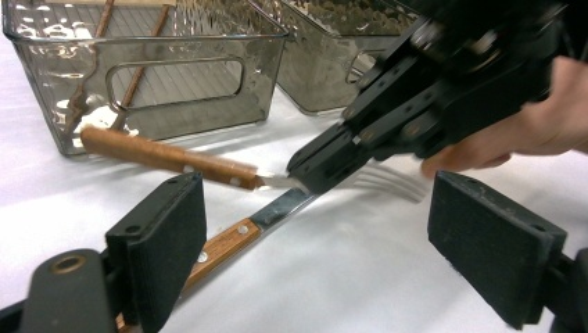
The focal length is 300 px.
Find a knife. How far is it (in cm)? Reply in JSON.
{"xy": [237, 237], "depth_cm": 16.4}
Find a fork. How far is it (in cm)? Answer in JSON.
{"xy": [108, 143], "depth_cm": 16.3}
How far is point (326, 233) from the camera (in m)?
0.190
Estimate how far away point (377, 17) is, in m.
0.383
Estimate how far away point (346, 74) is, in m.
0.270
